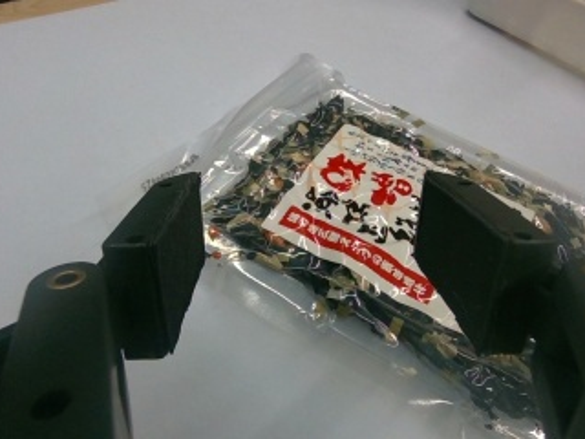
Which one's nearer, the spot at pixel x=156, y=236 or the spot at pixel x=340, y=246?
a. the spot at pixel x=156, y=236 b. the spot at pixel x=340, y=246
Answer: a.
Tell me the distance from the viewpoint to the spot at pixel x=532, y=149.
a. 0.162 meters b. 0.280 meters
Answer: b.
Which sits closer to the camera, the spot at pixel x=510, y=392 or the spot at pixel x=295, y=196, in this frame?
a. the spot at pixel x=295, y=196 b. the spot at pixel x=510, y=392
Answer: b.
As seen in the photo, which lies farther from the camera: the spot at pixel x=393, y=86 or the packet at x=339, y=183?
a. the spot at pixel x=393, y=86 b. the packet at x=339, y=183
Answer: a.
For the log: distance between the spot at pixel x=547, y=357 and the packet at x=339, y=183?
a. 0.039 meters b. 0.077 meters c. 0.151 meters d. 0.298 meters
Answer: c.
please estimate depth for the spot at pixel x=547, y=357
a. 0.023 meters b. 0.072 meters c. 0.049 meters d. 0.033 meters
Answer: b.
